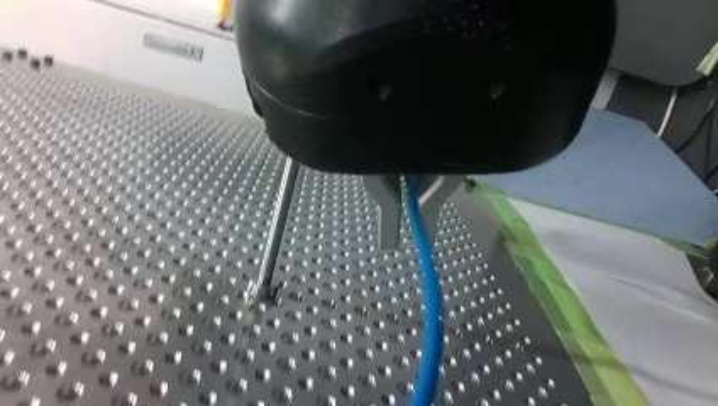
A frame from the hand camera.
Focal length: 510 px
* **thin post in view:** Y
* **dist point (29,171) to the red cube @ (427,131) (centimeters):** not found
